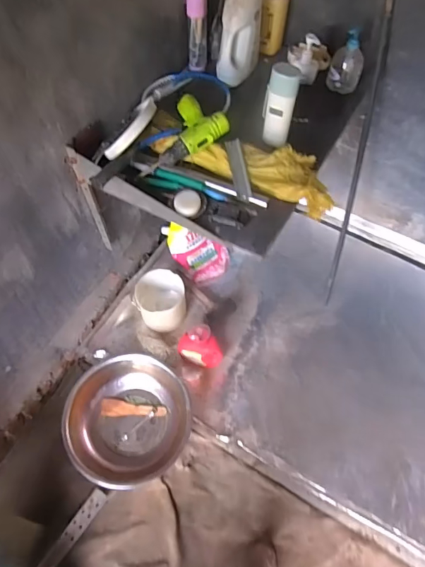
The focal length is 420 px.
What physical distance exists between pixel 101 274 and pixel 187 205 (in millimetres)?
492

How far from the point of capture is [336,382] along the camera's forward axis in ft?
4.482

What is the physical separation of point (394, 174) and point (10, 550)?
1.577 meters

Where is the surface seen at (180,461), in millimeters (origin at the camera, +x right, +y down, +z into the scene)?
(-93, 513, 1213)

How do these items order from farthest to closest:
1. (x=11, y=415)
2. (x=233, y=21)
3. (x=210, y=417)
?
(x=210, y=417)
(x=11, y=415)
(x=233, y=21)

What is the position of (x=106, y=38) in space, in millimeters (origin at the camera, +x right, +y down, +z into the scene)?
(-226, -520, 892)

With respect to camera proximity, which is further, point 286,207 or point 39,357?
point 39,357

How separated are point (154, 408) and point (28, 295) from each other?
1.668 feet

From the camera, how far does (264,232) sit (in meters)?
0.914

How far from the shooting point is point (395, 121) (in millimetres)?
1276

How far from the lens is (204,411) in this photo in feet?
4.252

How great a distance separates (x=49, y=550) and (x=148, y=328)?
0.668m

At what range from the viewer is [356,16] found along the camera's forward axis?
43.45 inches

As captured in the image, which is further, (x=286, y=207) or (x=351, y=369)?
(x=351, y=369)

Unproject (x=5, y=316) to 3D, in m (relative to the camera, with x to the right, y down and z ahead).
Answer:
(-0.498, 0.079, 1.011)

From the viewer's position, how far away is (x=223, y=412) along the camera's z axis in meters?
1.294

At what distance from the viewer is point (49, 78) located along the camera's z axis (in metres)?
0.815

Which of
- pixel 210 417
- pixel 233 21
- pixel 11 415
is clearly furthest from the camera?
pixel 210 417

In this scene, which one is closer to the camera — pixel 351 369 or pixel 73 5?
pixel 73 5

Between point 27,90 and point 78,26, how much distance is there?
169mm

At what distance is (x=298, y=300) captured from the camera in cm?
148.0

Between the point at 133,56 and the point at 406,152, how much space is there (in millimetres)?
883

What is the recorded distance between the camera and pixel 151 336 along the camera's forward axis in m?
1.423
